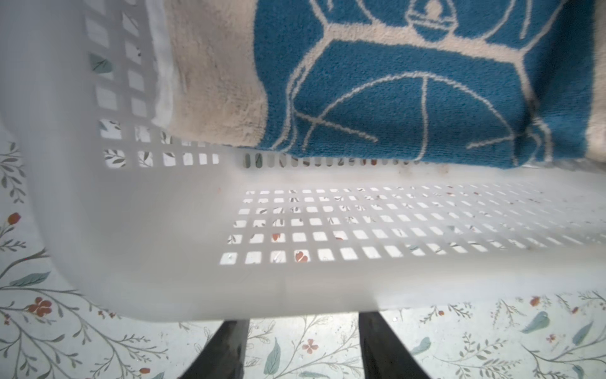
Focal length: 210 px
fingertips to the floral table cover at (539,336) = 29.9 cm
